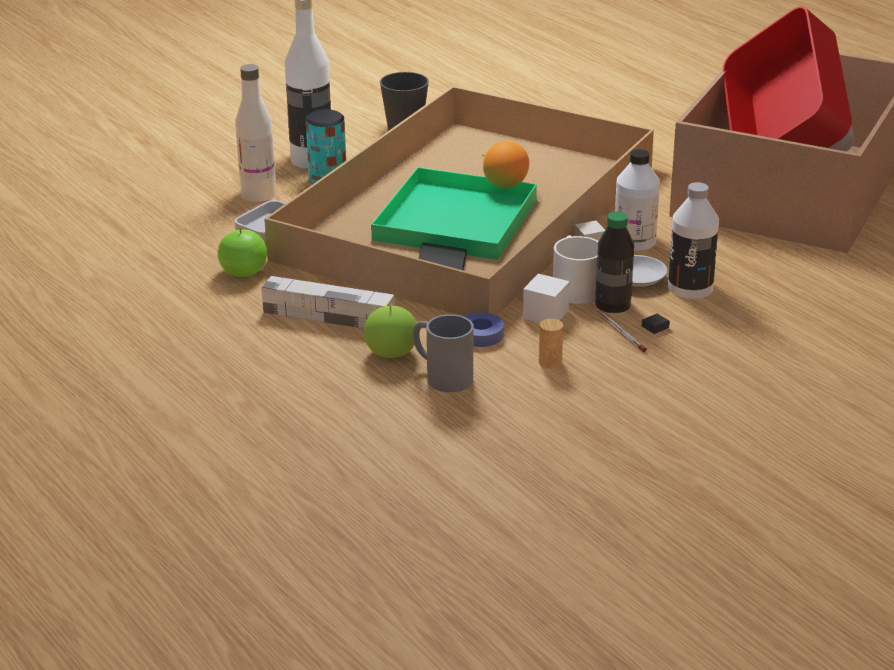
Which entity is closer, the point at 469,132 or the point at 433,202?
the point at 433,202

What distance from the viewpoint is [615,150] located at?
117.52 inches

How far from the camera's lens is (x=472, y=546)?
2.073m

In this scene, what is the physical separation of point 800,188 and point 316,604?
114.0 cm

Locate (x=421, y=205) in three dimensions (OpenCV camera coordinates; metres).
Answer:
(-0.043, -0.217, 2.843)

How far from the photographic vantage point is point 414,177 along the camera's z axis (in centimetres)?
289.9

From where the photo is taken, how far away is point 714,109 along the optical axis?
2894 millimetres

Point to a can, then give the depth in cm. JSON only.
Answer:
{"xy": [325, 142], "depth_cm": 286.6}

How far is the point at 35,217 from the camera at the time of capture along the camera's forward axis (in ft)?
9.284

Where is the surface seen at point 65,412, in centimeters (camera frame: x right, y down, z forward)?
(-52.5, 10.7, 233.1)

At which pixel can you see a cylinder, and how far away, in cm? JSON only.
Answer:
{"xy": [550, 343], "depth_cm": 239.7}

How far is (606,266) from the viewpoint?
2513 millimetres

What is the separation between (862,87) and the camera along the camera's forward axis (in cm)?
297.7

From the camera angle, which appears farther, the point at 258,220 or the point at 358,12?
the point at 358,12

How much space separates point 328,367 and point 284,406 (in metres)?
0.113

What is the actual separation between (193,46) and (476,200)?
0.917m

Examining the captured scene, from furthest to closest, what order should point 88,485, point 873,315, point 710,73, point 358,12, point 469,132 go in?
point 358,12, point 710,73, point 469,132, point 873,315, point 88,485

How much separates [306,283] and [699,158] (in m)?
0.681

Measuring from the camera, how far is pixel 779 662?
6.212 ft
